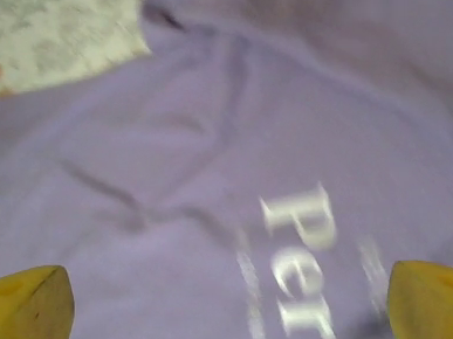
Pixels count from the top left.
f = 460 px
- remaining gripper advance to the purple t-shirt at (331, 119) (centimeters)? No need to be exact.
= 22
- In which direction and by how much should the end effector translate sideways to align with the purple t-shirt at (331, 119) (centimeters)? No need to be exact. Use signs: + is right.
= +8
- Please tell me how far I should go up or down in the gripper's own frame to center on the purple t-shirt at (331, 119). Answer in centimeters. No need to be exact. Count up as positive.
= -7
